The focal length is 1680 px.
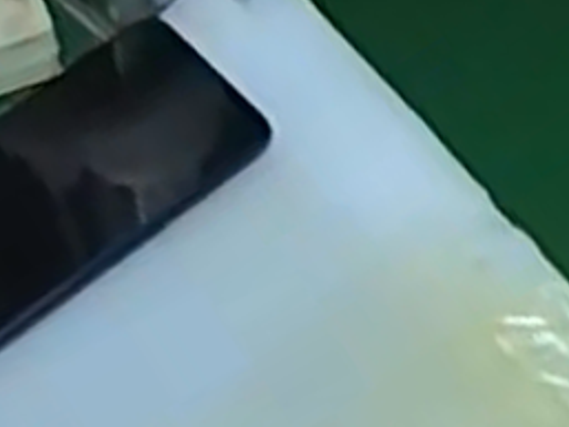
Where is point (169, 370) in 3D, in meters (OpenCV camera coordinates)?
(-0.041, 0.056, 0.594)

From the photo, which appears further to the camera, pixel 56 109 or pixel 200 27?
pixel 56 109

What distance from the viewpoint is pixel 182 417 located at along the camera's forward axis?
1.924 feet

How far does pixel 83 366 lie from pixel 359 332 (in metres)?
0.10

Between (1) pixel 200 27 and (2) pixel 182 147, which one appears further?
(2) pixel 182 147

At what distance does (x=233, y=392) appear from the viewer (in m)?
0.59

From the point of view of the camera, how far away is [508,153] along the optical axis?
76.5 centimetres

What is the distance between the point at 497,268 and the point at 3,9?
21.8cm

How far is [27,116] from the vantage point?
2.410ft

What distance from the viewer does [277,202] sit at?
2.038 feet

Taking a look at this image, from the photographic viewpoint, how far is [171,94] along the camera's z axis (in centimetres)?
73.7

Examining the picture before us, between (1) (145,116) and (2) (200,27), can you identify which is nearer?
(2) (200,27)

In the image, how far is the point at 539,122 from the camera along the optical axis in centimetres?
76.5

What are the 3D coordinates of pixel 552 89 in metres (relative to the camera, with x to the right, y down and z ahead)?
(0.121, -0.056, 0.764)

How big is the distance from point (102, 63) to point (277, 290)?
0.17 metres

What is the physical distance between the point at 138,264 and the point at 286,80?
9.4 cm

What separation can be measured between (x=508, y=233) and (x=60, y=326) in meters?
0.17

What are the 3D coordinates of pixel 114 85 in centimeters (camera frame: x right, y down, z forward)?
(-7.4, -5.5, 73.0)

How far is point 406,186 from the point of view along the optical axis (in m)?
0.62

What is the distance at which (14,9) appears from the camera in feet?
2.16

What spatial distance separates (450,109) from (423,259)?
169mm
